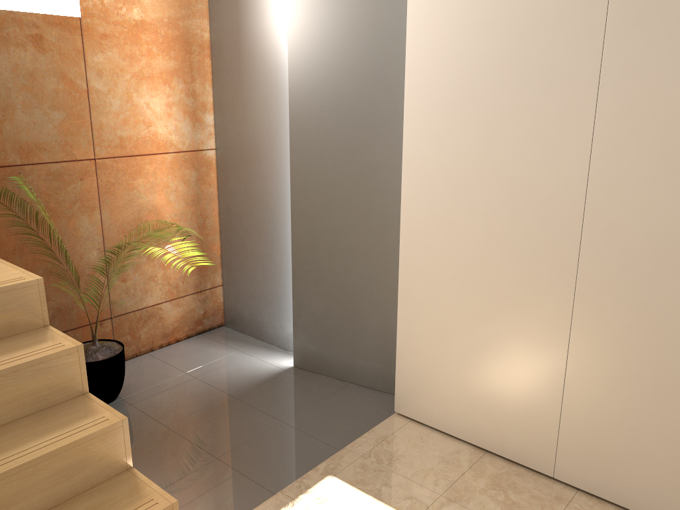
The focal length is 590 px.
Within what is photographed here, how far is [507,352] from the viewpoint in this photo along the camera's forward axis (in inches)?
96.1

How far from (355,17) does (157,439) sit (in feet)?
7.18

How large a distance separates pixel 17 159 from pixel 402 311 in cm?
201

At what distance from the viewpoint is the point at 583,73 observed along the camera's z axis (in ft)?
6.66

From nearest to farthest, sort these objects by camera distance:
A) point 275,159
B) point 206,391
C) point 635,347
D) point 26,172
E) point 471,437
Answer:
1. point 635,347
2. point 471,437
3. point 26,172
4. point 206,391
5. point 275,159

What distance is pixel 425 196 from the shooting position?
8.36ft

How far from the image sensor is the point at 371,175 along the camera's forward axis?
2930 mm

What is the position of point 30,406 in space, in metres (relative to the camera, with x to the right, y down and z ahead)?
(-0.99, 0.48, 1.88)

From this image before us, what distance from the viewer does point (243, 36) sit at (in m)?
3.40

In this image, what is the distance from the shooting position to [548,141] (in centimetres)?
216

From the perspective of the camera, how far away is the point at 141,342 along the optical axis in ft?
11.8

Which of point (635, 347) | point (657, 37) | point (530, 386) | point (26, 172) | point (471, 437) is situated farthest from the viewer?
point (26, 172)

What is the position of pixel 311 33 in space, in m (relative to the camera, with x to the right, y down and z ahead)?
(-0.14, -1.10, 2.92)

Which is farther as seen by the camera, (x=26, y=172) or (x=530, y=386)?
(x=26, y=172)

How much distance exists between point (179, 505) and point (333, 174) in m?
1.68

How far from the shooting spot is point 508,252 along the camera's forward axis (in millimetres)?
2347

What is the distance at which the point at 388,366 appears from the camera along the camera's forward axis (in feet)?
10.3

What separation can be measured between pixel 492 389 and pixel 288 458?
3.09ft

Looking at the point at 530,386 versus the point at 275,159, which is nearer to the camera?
the point at 530,386

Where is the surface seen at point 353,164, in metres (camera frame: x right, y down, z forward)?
(0.07, -0.46, 2.97)

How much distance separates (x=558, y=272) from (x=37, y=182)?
8.23 ft

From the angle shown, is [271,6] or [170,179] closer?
[271,6]

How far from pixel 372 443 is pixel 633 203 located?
149 centimetres
